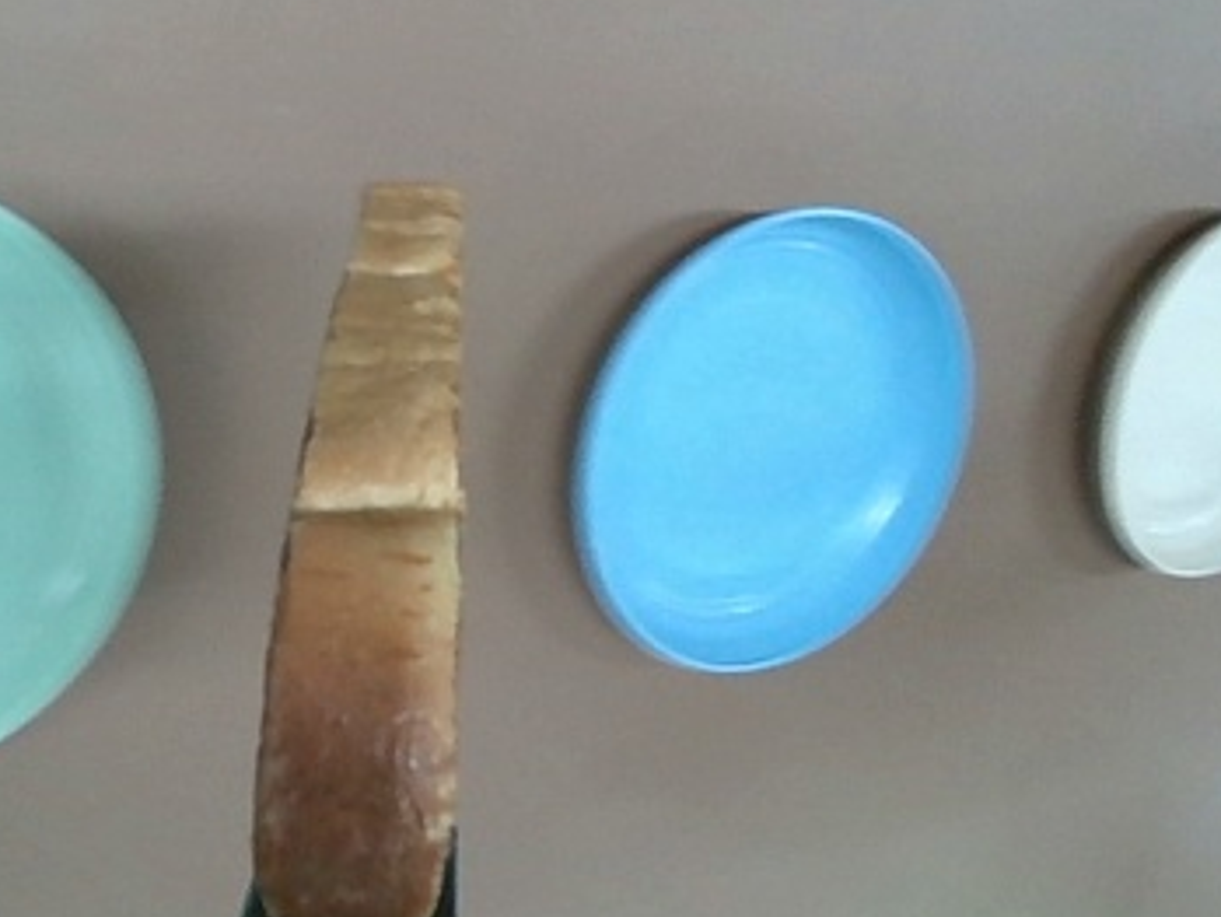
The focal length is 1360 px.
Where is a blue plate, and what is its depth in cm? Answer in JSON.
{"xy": [785, 397], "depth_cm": 57.1}
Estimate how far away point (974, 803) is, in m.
0.711
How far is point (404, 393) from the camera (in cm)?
15.7
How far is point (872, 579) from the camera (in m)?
0.609
